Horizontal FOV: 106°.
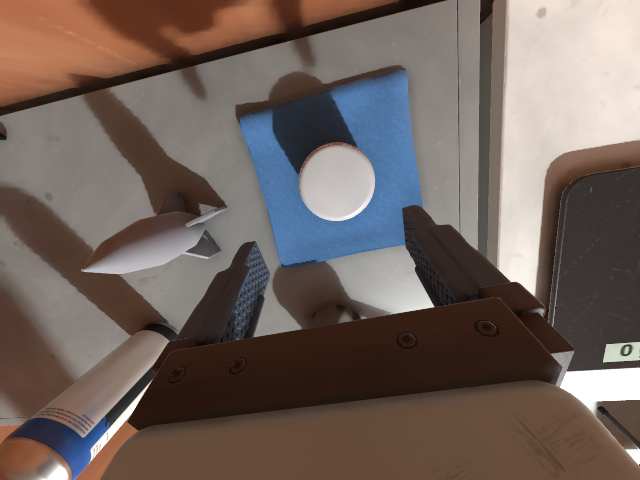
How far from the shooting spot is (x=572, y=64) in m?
0.204

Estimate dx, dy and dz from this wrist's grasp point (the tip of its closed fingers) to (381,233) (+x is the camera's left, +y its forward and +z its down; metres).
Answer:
(-0.059, 0.103, -0.009)

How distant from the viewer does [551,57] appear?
204 mm

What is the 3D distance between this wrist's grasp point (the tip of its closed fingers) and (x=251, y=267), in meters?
0.051

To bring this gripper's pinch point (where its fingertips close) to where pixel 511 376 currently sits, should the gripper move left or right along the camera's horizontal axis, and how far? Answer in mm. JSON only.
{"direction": "right", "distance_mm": 30}

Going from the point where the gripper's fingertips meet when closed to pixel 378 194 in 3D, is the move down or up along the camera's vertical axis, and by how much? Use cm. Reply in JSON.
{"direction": "up", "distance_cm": 4.9}

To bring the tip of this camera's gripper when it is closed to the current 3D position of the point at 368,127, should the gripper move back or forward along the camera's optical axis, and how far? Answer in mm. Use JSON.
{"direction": "forward", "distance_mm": 75}

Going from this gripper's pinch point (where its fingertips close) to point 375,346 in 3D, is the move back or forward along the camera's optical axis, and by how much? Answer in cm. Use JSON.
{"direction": "back", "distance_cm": 9.6}

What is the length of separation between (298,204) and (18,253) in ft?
1.239

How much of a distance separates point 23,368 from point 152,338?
280mm

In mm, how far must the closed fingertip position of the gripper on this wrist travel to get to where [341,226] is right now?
108

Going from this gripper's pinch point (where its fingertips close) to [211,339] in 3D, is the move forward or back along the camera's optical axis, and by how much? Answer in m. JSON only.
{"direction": "back", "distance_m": 0.064}

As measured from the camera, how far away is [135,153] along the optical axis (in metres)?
0.260

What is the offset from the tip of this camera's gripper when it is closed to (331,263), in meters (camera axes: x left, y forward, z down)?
(-0.006, 0.124, 0.025)

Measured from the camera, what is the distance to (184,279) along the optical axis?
30.1cm

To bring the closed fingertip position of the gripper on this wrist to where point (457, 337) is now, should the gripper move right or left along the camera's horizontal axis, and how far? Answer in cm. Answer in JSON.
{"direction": "right", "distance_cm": 2.4}

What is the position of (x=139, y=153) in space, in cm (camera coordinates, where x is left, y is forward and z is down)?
(19.5, 25.9, -9.4)

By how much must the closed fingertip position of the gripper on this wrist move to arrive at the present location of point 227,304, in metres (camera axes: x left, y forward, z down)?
(0.047, -0.049, 0.026)

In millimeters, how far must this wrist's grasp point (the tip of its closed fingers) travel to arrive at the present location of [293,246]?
122

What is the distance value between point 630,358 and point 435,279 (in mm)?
340
